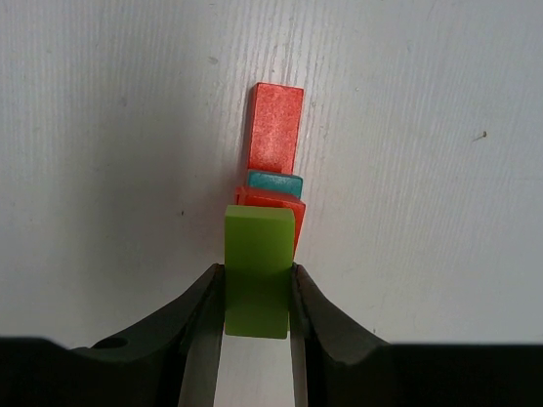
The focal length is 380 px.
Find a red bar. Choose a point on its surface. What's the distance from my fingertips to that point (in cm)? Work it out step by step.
Where the fingertips would meet: pixel (258, 272), depth: about 14.9 cm
Red bar: pixel (277, 104), depth: about 20.1 cm
Forward = object depth - fingertip depth = 20.1 - 14.9 = 5.2 cm
Right of the fingertips: about 0.8 cm
Down from the fingertips: about -8.3 cm
Total distance = sqrt(forward^2 + right^2 + down^2) = sqrt(5.2^2 + 0.8^2 + (-8.3)^2) = 9.8 cm
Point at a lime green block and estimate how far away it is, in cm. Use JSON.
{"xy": [258, 231], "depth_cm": 13.4}
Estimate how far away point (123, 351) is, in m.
0.067
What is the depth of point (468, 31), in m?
0.229
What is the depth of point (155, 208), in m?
0.230
